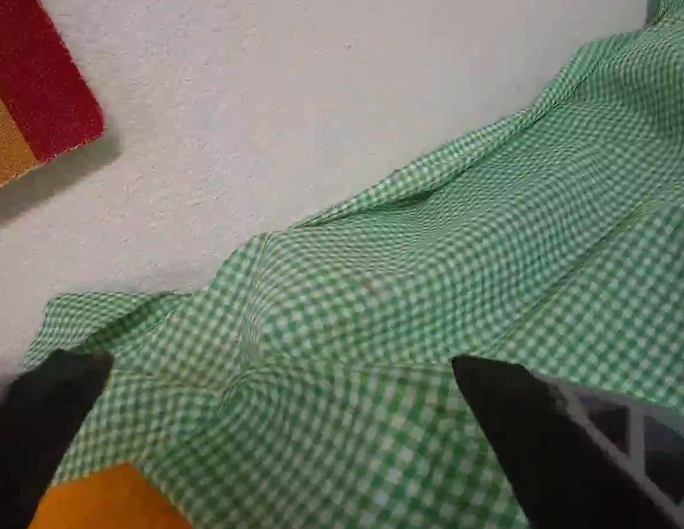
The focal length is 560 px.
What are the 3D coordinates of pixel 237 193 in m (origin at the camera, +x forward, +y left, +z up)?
(0.382, 0.071, 0.049)

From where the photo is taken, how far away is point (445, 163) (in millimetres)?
378

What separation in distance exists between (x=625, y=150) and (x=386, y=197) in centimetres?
15.7

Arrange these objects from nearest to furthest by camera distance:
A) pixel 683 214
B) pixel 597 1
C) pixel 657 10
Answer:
pixel 683 214 → pixel 597 1 → pixel 657 10

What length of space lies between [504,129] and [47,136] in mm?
306

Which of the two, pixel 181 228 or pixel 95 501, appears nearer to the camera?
pixel 95 501

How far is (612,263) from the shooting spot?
0.277m

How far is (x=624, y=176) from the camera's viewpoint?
13.63 inches

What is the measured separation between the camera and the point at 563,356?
0.263 meters

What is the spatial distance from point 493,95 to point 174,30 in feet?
0.912

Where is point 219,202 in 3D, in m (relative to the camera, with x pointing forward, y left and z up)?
(0.377, 0.083, 0.042)

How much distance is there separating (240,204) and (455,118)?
19.7 cm

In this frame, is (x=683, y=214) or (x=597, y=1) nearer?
(x=683, y=214)

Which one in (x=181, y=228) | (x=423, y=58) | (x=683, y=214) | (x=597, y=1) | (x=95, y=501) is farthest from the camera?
(x=597, y=1)

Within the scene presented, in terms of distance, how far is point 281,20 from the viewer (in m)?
0.345

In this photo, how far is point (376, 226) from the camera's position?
33.0 cm

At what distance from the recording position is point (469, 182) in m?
0.384

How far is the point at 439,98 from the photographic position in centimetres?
44.2

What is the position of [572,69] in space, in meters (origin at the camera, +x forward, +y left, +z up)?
(0.434, -0.185, 0.153)

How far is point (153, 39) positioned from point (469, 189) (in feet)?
0.734

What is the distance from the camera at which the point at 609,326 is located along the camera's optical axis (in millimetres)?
266

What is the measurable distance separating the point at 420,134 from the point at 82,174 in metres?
0.260

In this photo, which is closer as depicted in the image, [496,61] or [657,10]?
[496,61]
